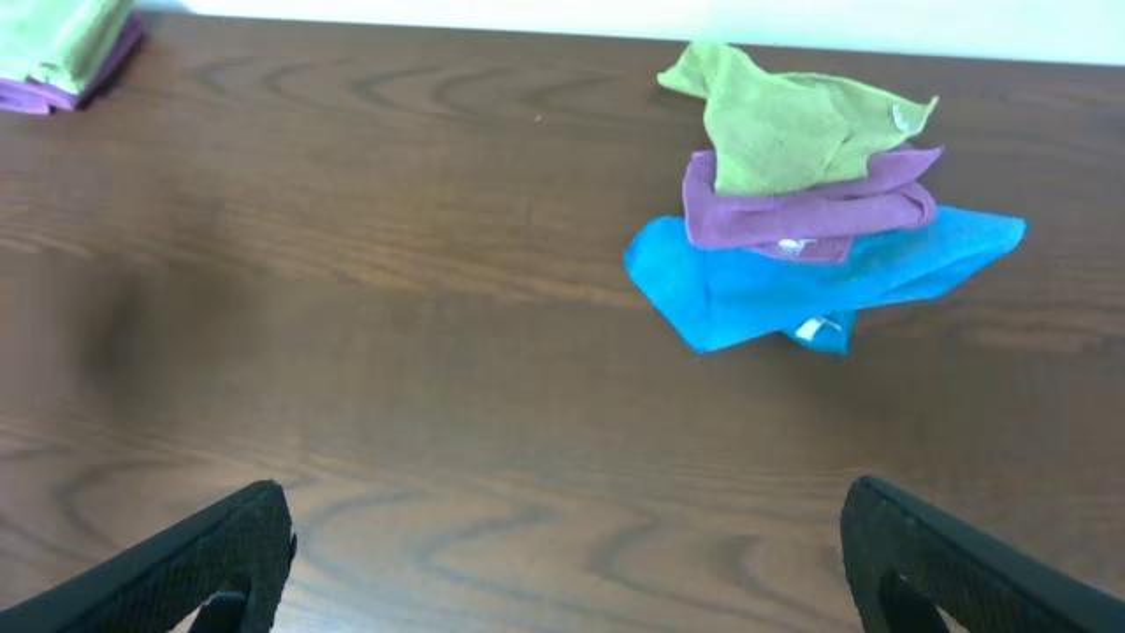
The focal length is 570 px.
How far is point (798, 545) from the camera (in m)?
0.430
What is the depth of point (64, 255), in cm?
56.7
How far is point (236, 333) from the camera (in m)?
0.523
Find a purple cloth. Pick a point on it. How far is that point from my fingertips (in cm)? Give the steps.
Where the fingertips would meet: at (556, 523), depth ≈ 9.5 cm
Purple cloth: at (802, 225), depth ≈ 48.7 cm
Ahead = object depth - fingertip depth = 48.7 - 9.5 = 39.2 cm
Right of the fingertips ≈ 21.0 cm
Down from the fingertips ≈ -11.0 cm
Distance = √(ahead² + right² + down²) = √(39.2² + 21.0² + (-11.0)²) = 45.8 cm
